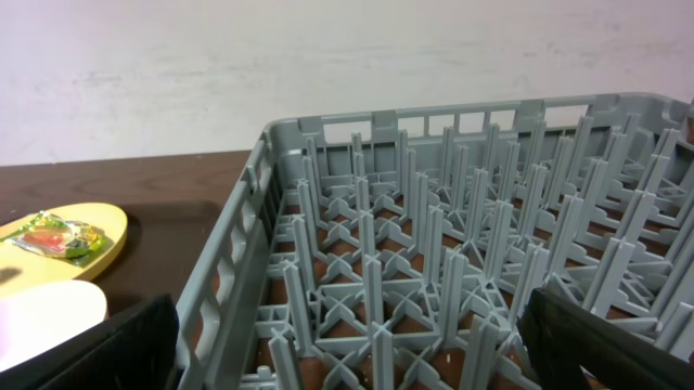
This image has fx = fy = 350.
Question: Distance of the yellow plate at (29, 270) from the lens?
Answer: Approximately 0.377 meters

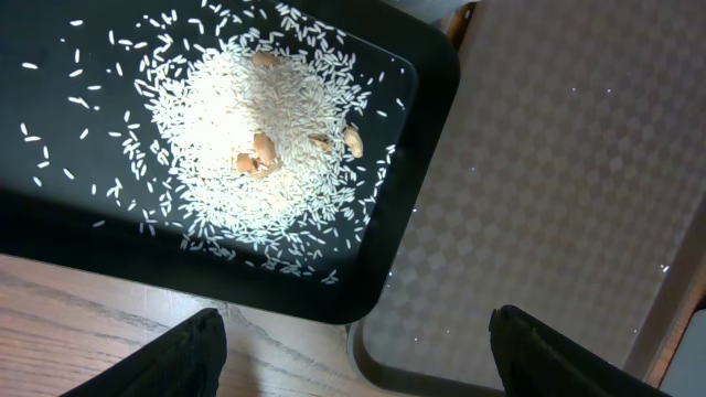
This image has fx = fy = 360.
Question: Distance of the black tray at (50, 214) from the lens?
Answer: Approximately 0.211 meters

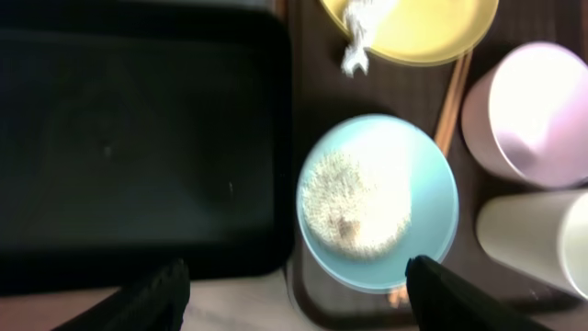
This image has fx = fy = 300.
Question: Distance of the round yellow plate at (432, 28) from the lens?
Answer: Approximately 0.278 meters

